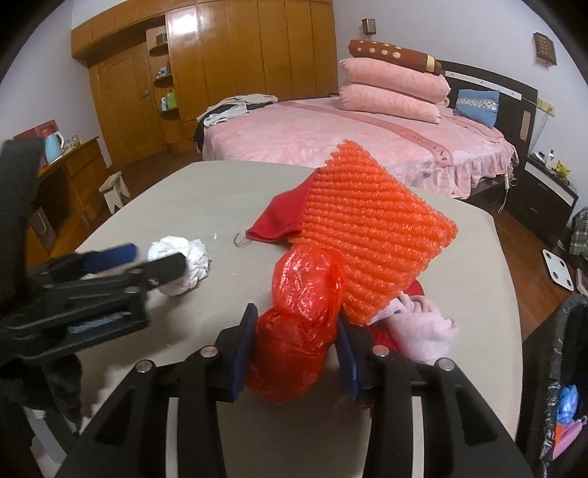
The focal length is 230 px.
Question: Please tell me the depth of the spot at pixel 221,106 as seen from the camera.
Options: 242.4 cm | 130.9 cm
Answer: 130.9 cm

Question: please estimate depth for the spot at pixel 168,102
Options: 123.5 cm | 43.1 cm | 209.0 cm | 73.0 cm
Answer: 209.0 cm

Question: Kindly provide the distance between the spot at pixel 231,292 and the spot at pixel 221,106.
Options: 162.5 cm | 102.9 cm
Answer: 162.5 cm

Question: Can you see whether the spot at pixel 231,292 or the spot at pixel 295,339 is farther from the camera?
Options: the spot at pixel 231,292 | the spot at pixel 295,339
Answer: the spot at pixel 231,292

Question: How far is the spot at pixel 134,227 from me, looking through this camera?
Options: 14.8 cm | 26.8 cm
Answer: 26.8 cm

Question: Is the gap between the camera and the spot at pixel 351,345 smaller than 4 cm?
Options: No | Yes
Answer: No

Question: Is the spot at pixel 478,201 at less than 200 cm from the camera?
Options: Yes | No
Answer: Yes

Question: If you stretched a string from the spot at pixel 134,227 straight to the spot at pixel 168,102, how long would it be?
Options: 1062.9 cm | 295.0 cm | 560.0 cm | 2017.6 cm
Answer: 295.0 cm

